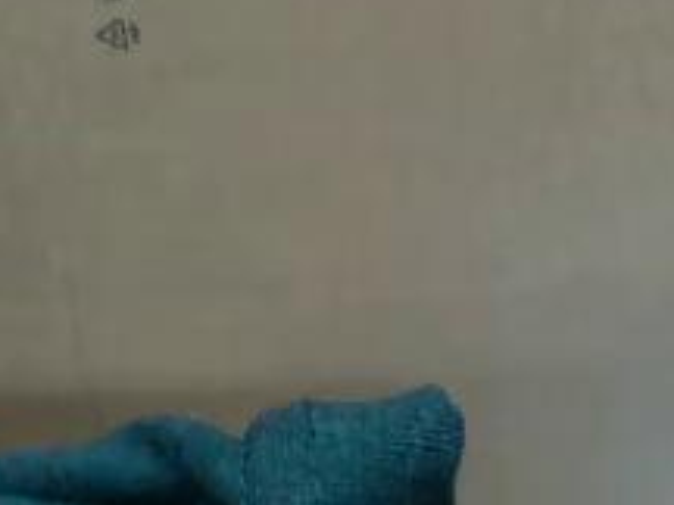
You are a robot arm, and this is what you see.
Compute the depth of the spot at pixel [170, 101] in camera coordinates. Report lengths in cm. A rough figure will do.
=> 37
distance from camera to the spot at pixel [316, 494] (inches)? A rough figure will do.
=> 3
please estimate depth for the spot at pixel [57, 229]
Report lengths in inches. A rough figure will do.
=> 16
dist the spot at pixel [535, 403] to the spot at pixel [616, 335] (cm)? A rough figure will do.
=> 6
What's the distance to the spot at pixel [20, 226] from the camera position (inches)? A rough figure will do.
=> 16
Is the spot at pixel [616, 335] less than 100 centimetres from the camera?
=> Yes.
